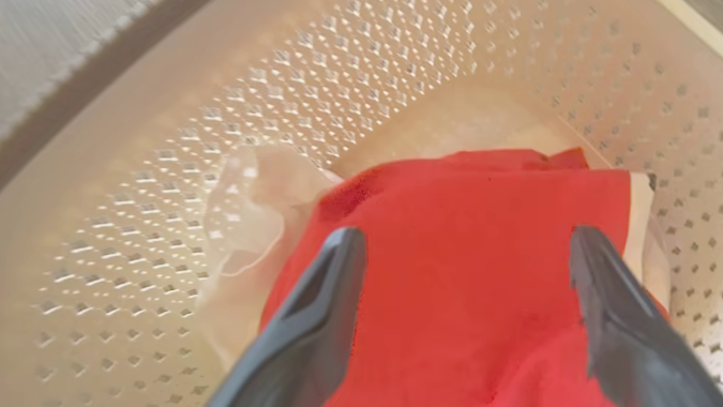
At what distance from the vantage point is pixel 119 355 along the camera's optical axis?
0.881ft

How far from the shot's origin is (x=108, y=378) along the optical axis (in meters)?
0.264

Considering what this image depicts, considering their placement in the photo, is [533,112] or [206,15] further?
[533,112]

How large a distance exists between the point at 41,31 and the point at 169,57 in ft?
0.837

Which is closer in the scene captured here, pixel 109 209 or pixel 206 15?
pixel 206 15

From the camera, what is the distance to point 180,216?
26.2cm

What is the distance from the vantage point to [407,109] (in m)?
0.301

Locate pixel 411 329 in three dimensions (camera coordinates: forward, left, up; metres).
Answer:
(0.222, -0.021, -0.052)

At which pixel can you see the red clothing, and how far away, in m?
[464,365], 0.215 m

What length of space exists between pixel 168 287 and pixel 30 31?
0.239 m

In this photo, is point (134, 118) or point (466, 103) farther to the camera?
point (466, 103)

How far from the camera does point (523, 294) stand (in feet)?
0.697

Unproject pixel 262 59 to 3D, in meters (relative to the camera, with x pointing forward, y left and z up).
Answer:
(0.223, 0.039, 0.058)

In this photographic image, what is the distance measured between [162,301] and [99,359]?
0.111 ft

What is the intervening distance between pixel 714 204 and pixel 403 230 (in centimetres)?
12.6

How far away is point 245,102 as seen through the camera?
23.8 centimetres

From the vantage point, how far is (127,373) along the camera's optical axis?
0.886ft

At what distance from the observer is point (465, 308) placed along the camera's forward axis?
218 millimetres
